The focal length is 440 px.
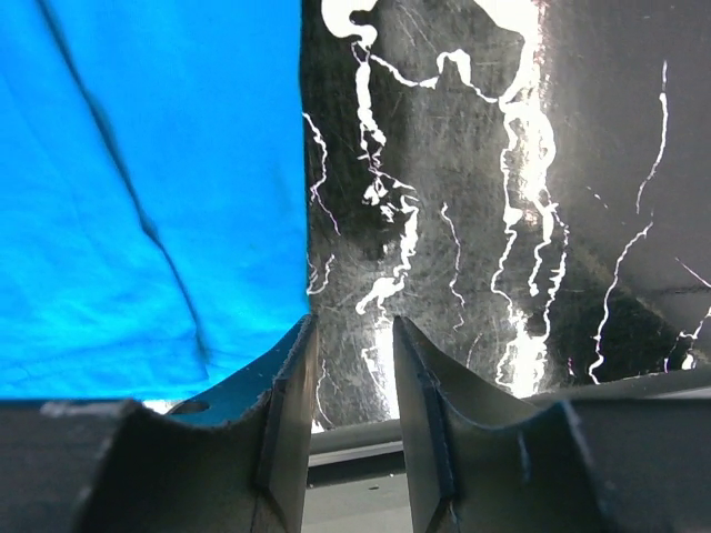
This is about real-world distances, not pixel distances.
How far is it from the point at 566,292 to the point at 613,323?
34 millimetres

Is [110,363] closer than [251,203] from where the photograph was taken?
No

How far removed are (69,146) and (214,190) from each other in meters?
0.045

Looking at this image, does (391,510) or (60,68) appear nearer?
(60,68)

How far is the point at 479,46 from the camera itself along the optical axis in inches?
5.29

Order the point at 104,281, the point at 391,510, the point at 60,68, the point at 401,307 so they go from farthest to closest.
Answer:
the point at 391,510
the point at 401,307
the point at 104,281
the point at 60,68

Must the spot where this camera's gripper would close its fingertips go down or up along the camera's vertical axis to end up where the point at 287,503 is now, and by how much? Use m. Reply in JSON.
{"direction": "down", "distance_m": 0.027}

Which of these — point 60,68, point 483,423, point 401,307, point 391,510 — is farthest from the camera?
point 391,510

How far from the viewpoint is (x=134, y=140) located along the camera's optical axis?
13.4cm

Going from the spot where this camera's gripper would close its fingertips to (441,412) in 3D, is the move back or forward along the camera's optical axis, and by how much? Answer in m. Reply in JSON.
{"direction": "back", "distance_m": 0.077}

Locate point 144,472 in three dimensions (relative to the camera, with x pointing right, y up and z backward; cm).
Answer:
(-1.9, -1.8, -3.8)

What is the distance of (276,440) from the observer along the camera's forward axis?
0.248 ft

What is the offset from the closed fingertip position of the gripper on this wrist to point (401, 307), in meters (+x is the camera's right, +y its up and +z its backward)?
(0.019, 0.004, -0.033)

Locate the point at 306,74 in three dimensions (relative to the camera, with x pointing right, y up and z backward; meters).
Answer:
(-0.017, 0.061, -0.134)

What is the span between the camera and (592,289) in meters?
0.187

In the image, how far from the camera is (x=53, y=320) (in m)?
0.162

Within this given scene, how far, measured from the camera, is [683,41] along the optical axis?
13.9 centimetres

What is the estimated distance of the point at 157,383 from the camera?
178 millimetres

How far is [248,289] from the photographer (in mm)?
162

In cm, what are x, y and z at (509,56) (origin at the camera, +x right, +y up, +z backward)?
(4.7, 6.8, -13.6)

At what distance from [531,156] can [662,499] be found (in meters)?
0.142

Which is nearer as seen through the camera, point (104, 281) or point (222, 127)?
point (222, 127)

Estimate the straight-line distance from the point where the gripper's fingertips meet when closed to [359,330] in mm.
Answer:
38

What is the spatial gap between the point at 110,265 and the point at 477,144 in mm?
136

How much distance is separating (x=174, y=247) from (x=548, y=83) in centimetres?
13.8

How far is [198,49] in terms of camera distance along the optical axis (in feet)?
0.403

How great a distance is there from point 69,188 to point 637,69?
0.190 metres
